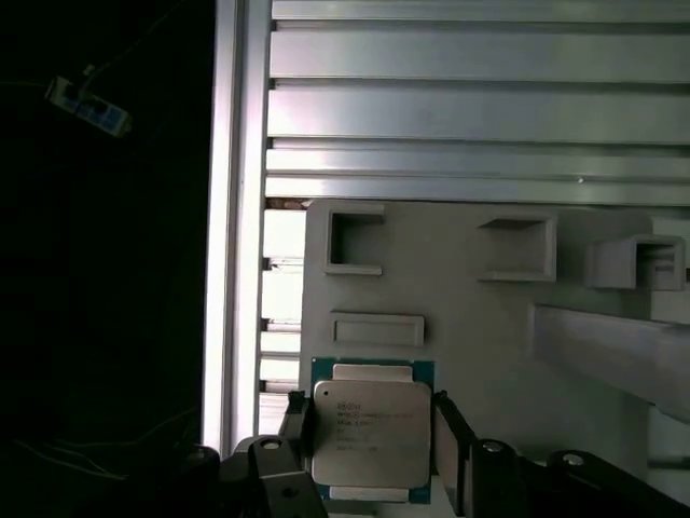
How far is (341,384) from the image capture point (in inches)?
6.02

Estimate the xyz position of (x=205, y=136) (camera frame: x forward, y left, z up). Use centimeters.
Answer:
(111.7, 36.1, 34.3)

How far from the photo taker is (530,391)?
264 mm

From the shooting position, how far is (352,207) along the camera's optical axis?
235mm

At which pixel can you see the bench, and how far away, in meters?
(474,108), 0.276 meters

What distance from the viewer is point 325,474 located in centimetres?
15.2

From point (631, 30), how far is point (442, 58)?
0.122 meters

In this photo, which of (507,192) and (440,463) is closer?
(440,463)

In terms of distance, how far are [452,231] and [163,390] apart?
3.491ft

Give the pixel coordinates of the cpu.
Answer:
(372,433)

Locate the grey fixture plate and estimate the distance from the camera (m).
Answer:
[464, 325], 0.267 m

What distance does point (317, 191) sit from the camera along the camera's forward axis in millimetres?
280

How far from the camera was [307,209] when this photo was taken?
275 mm

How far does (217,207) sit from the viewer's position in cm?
28.1

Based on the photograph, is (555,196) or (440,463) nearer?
(440,463)

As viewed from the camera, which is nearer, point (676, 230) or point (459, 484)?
point (459, 484)

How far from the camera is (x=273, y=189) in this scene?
0.925 feet

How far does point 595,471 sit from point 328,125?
0.240 metres

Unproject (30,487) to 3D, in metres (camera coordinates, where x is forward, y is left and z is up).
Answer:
(1.140, 0.842, -0.593)

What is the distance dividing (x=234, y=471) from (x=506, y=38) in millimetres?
295
